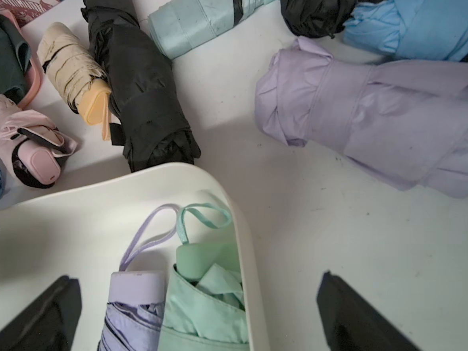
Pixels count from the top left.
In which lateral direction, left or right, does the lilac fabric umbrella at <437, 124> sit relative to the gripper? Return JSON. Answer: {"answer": "right"}
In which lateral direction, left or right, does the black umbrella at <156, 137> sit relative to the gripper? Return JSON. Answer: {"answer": "left"}
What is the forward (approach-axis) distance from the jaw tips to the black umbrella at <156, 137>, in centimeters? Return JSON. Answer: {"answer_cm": 15}
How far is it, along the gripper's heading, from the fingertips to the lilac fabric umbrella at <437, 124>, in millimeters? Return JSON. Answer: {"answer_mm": 87}
